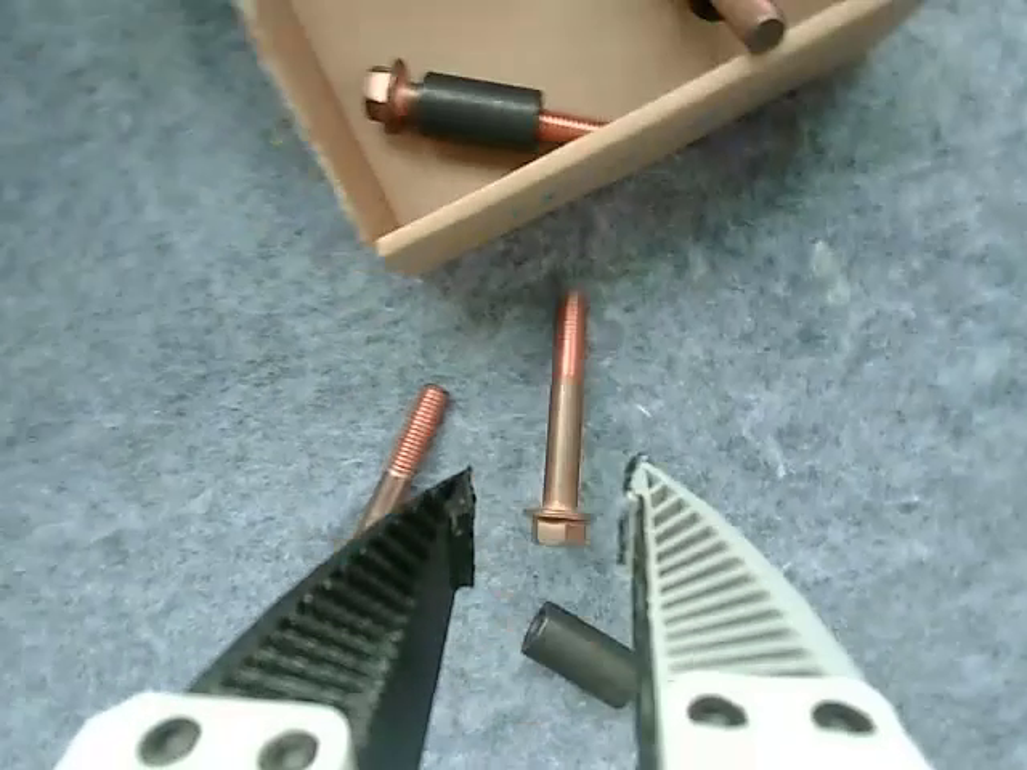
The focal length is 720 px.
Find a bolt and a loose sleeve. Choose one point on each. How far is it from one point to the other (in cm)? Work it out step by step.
Bolt: pixel (562, 409), depth ≈ 21.5 cm
Loose sleeve: pixel (581, 650), depth ≈ 21.5 cm
Gap in the image plane ≈ 7.2 cm
Depth gap = 21.5 − 21.5 = 0.0 cm
Total distance = √(gap in the image plane² + depth gap²) = √(7.2² + 0.0²) = 7.2 cm
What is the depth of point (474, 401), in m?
0.23
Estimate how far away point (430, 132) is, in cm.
20.9
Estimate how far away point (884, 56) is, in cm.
21.1
